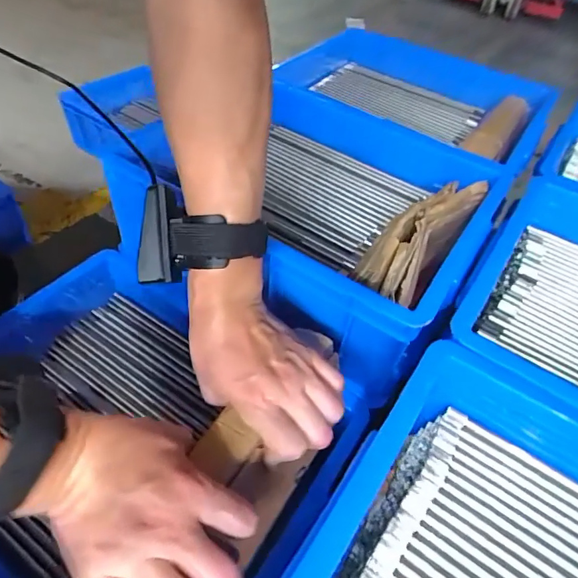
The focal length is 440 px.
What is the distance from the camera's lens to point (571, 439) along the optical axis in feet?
0.88

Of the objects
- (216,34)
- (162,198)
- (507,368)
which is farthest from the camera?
(162,198)

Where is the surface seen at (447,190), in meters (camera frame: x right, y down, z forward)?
(0.163, -0.102, 0.456)

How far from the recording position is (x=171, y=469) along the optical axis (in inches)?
9.57

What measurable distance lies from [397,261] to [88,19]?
6.755 ft

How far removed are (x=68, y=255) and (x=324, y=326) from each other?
639mm

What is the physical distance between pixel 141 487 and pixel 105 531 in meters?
0.03

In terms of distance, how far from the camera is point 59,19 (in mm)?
1836

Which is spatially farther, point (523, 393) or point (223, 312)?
point (223, 312)

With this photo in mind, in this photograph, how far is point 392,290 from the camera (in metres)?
0.36

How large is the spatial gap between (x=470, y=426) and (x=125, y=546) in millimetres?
220

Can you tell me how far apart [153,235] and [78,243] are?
2.010 feet

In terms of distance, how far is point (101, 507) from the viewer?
234 mm

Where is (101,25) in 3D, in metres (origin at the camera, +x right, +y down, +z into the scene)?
(-0.783, -1.099, 1.846)

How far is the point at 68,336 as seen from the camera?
0.46 meters

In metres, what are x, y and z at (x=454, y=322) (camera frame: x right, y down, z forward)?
(0.116, 0.023, 0.309)

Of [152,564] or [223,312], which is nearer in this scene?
[152,564]

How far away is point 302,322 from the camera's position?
394 millimetres

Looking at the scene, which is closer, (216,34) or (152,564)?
(152,564)

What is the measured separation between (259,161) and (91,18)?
204.1 centimetres

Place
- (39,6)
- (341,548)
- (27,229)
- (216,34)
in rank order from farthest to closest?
(39,6) > (27,229) > (216,34) > (341,548)

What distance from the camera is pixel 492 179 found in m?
0.46

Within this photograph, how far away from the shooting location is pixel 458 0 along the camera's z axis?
1841 mm
